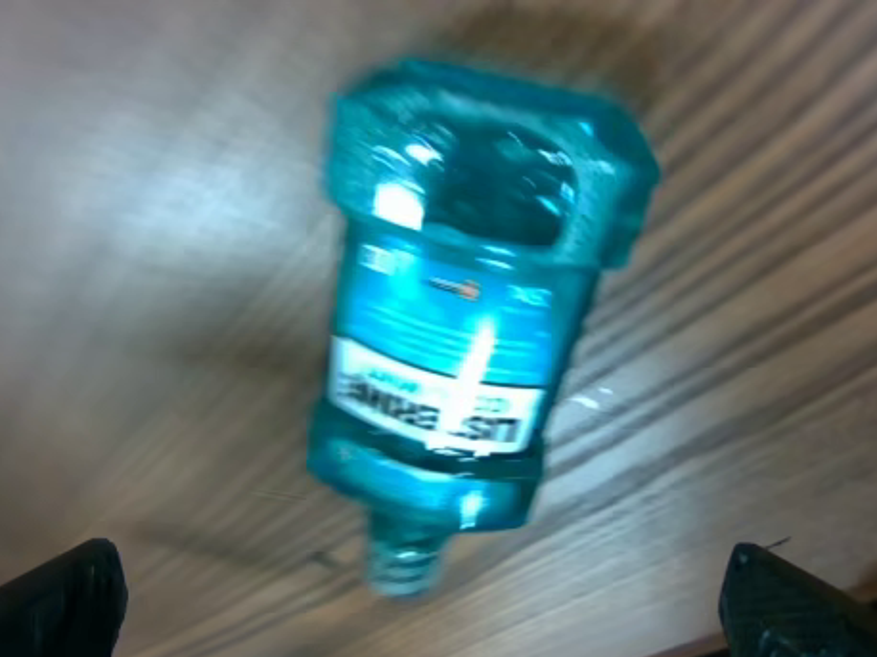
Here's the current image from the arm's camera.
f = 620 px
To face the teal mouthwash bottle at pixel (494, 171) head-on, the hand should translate 0.016 m to the right and 0.049 m up.
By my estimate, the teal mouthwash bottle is 0.137 m from the camera.
